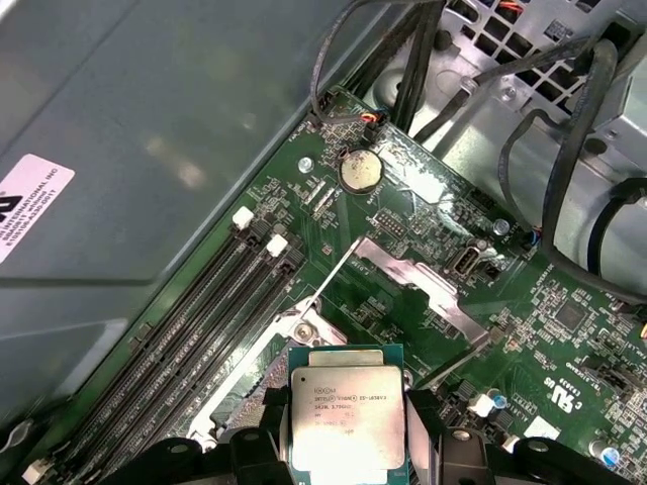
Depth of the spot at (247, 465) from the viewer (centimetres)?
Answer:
9
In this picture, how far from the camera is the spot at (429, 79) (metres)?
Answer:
0.22
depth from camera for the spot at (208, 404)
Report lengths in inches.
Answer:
8
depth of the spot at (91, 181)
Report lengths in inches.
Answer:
4
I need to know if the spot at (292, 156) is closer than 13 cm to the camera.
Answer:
no
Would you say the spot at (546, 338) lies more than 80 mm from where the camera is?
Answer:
yes
